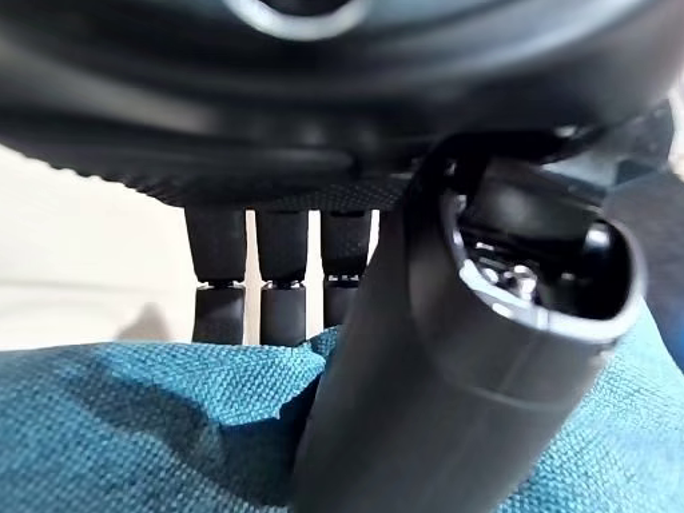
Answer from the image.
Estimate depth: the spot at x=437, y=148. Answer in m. The camera is 0.069 m from the spot at x=437, y=148.
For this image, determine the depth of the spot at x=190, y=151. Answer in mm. Roughly 62 mm.
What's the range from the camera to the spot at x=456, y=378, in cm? Close to 6.7 cm.
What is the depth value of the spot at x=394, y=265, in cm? I'd say 7.4 cm.
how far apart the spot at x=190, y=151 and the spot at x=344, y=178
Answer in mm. roughly 29 mm
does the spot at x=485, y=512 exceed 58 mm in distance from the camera Yes
